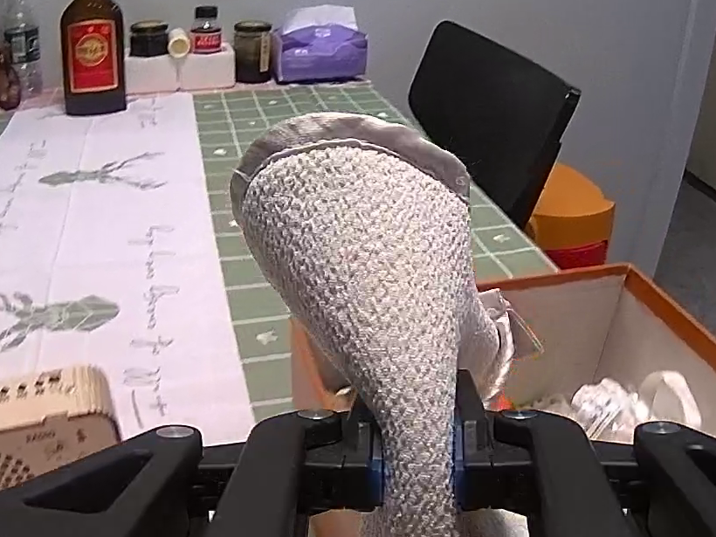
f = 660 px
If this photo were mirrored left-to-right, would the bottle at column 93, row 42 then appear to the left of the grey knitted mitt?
No.

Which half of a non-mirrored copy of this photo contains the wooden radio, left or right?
Left.

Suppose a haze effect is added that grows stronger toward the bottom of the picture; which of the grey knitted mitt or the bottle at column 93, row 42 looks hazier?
The grey knitted mitt.

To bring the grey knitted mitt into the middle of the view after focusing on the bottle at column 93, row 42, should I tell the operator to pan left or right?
Right.

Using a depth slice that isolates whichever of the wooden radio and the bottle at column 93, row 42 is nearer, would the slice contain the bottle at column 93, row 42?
No.

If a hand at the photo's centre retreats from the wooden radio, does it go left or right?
Right.

